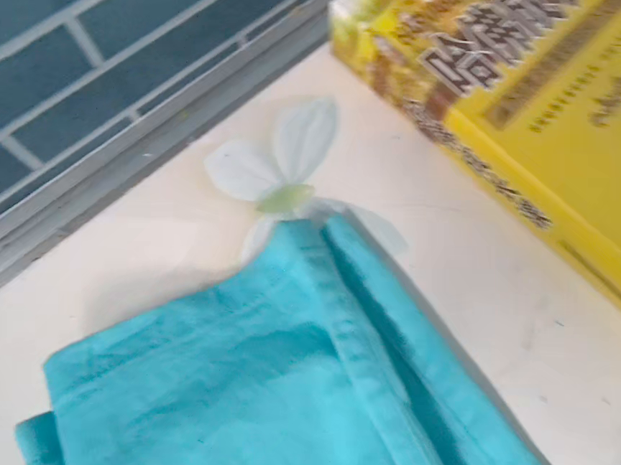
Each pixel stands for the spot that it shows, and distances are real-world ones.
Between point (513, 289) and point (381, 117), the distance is 4.7 inches.
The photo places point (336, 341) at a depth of 9.5 inches.
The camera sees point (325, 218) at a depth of 10.4 inches.
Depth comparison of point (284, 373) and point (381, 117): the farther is point (381, 117).
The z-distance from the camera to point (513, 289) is 9.5 inches.
